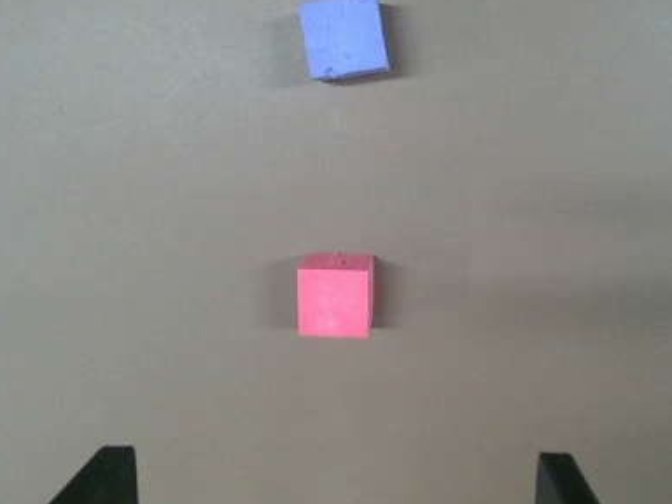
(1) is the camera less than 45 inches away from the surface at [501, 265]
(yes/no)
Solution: Yes.
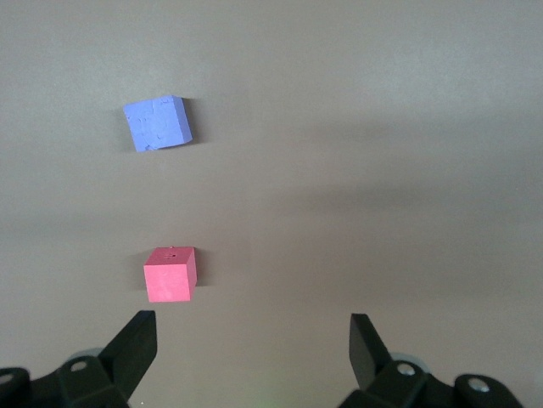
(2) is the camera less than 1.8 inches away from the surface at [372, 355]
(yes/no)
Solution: No.
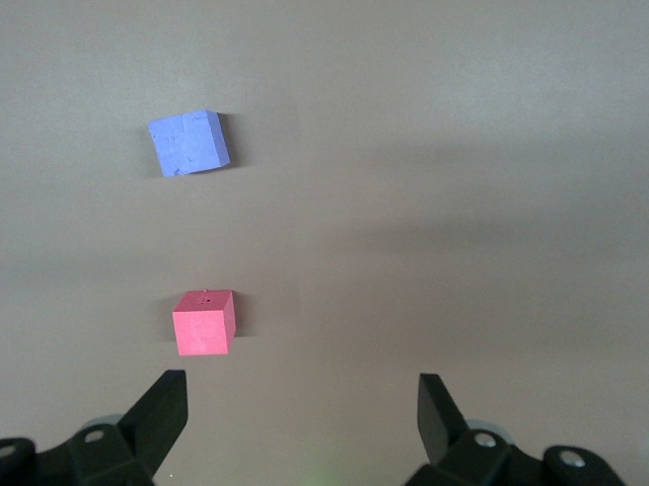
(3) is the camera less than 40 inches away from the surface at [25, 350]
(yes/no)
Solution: Yes.
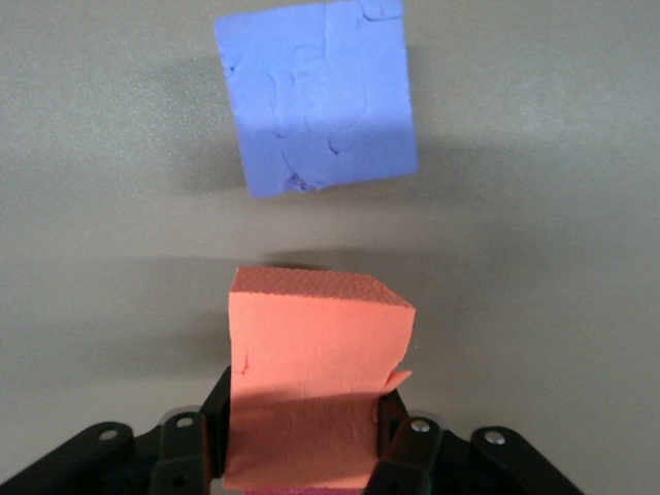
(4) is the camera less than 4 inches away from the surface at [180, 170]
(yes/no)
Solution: No.
